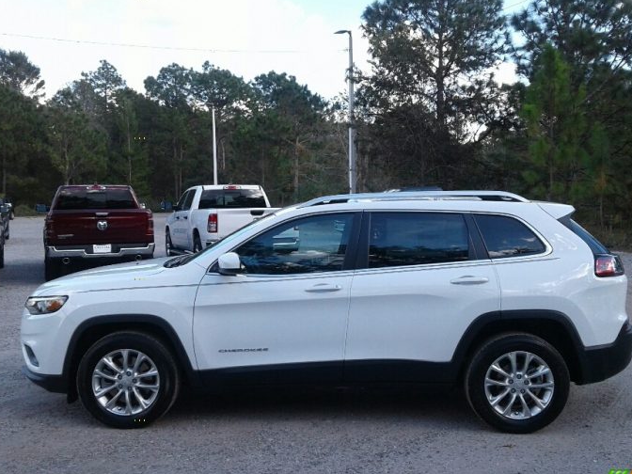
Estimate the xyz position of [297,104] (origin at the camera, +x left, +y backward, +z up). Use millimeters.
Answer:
(1808, -75987, 13046)

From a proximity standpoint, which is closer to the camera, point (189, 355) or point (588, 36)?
point (189, 355)

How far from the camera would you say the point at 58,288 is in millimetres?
6024

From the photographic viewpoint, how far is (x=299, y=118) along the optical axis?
6613 centimetres

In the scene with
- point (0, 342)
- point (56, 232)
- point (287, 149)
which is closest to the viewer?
point (0, 342)

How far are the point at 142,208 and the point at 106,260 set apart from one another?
1.54 m

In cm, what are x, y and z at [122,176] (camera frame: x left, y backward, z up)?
(1738, -6943, 546)

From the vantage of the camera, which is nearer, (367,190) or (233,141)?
(367,190)

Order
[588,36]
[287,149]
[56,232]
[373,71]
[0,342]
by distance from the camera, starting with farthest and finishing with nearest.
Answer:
[287,149] > [373,71] > [588,36] > [56,232] > [0,342]

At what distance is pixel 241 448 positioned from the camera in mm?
5434

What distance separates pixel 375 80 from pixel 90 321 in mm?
24315

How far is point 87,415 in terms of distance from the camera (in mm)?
6238

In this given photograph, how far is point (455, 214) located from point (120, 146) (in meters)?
68.4

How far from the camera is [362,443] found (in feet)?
18.2

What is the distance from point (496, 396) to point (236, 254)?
2222mm

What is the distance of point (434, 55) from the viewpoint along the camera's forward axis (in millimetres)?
28835

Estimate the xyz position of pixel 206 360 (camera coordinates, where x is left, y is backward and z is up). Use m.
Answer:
(0.82, -5.81, -0.93)

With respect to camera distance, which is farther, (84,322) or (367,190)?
(367,190)

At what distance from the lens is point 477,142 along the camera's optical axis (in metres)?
28.5

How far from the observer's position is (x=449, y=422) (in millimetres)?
6049

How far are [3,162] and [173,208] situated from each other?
50929 millimetres

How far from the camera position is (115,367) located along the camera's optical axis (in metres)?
5.82

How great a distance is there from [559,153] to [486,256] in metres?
16.0
